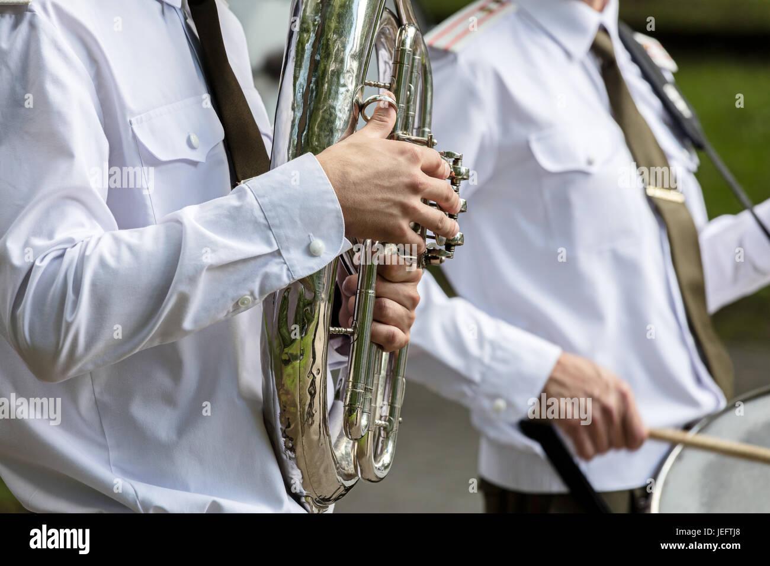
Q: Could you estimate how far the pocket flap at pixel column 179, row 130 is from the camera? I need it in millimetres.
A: Approx. 1758 millimetres
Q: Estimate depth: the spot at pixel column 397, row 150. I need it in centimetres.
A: Approx. 172.2 centimetres
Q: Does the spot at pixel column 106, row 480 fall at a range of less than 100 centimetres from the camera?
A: No
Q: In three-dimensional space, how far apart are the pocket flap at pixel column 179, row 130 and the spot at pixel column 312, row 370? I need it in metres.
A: Approx. 0.341 metres
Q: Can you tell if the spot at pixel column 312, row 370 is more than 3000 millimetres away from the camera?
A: No
